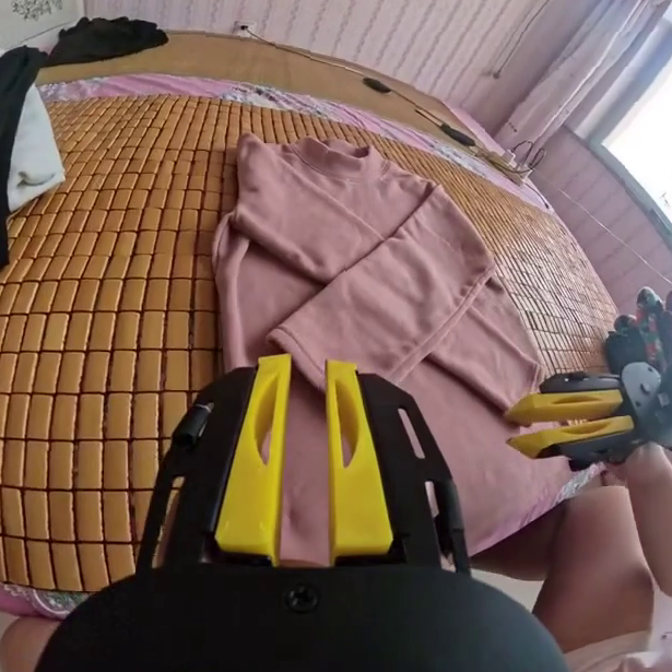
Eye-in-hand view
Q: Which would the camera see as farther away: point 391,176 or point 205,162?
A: point 391,176
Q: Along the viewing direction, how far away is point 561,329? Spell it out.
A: five hundred seventy-four millimetres
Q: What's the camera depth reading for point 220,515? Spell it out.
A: sixty-one millimetres
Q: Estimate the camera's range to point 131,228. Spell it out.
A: three hundred two millimetres
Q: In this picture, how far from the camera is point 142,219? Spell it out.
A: three hundred fifteen millimetres
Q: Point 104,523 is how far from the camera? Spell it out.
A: one hundred sixty millimetres
